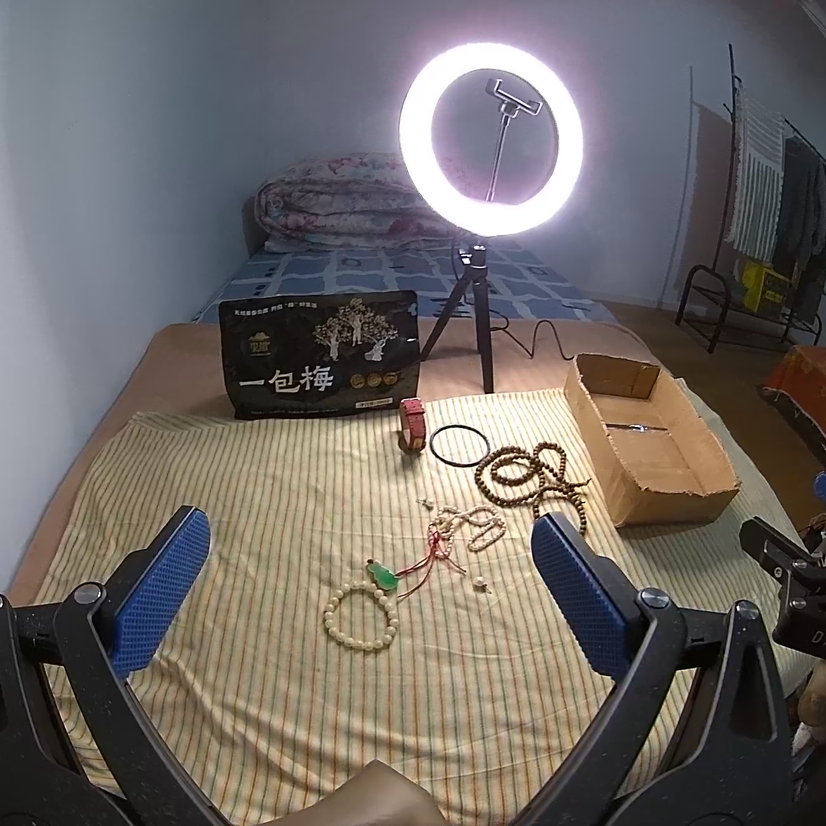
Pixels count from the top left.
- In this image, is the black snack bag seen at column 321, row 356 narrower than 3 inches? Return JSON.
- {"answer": false}
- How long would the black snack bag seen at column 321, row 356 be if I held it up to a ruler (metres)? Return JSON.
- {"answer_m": 0.234}
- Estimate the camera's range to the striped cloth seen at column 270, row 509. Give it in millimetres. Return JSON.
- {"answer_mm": 363}
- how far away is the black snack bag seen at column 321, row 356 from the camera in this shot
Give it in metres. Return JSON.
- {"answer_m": 0.455}
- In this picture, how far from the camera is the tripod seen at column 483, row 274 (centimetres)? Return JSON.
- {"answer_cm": 48.8}
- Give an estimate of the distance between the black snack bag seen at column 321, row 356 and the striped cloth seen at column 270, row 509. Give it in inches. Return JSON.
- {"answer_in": 7.3}
